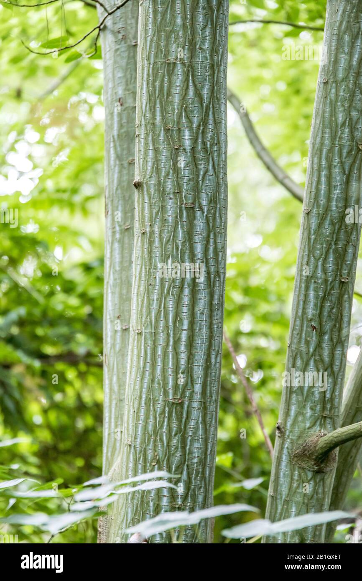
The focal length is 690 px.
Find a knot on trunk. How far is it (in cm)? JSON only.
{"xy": [314, 455], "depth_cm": 91.6}
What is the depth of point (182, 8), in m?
0.882
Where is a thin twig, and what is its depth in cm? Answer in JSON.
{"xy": [248, 393], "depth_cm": 109.0}
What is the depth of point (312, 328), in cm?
94.1
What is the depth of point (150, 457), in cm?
87.4
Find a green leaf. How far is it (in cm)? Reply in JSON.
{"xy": [110, 488], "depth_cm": 71.2}
